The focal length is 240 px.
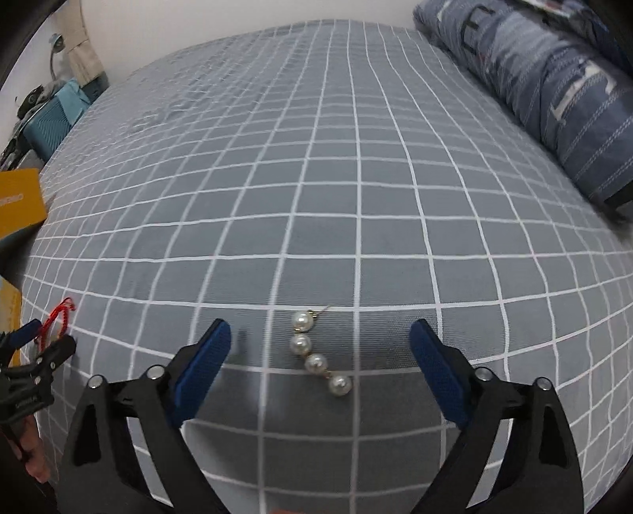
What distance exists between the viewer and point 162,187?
8.63 inches

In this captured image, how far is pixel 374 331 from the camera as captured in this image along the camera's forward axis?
132 mm

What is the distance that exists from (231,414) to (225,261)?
101 mm

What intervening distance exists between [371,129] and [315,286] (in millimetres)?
211

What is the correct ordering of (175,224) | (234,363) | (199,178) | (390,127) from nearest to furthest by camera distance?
(234,363) → (175,224) → (199,178) → (390,127)

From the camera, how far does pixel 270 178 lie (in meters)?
0.210

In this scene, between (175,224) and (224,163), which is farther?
(224,163)

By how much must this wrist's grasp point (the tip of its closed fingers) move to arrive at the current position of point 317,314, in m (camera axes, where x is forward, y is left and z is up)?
(0.010, 0.005, 0.004)

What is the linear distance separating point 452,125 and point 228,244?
12.68 inches

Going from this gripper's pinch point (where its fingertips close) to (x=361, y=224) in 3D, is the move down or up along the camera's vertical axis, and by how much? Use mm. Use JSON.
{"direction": "up", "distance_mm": 61}

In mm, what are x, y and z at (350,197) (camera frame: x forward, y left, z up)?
(190, -21, 48)

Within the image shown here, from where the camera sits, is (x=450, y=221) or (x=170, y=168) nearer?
(x=450, y=221)

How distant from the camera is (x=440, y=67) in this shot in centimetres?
42.7

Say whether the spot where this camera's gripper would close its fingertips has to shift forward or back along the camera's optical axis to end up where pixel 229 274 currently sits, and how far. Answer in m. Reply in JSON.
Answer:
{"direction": "forward", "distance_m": 0.027}

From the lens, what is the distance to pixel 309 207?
0.187 meters

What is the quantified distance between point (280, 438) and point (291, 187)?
18.4 centimetres

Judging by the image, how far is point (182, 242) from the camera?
0.569ft

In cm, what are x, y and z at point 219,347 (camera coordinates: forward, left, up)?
(10.0, 4.8, -4.1)

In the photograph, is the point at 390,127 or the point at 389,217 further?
the point at 390,127

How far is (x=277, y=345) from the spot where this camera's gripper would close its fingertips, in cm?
3.0

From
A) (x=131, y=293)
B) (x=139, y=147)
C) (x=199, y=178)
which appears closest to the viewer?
(x=131, y=293)

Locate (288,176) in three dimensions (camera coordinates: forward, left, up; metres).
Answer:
(0.210, 0.032, 0.073)

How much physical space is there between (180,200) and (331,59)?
50.1 centimetres

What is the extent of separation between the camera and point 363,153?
226 mm

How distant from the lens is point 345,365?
122 mm

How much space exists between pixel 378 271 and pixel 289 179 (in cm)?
11.5

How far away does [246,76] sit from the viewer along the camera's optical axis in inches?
16.22
